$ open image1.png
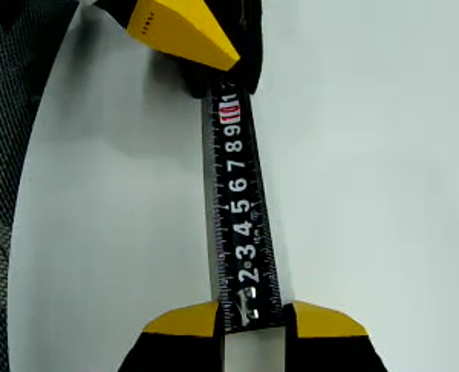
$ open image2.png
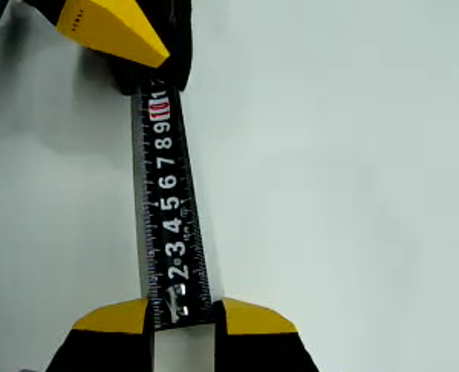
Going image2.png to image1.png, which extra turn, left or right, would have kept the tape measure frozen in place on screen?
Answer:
right
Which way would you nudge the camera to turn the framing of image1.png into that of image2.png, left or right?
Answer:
right
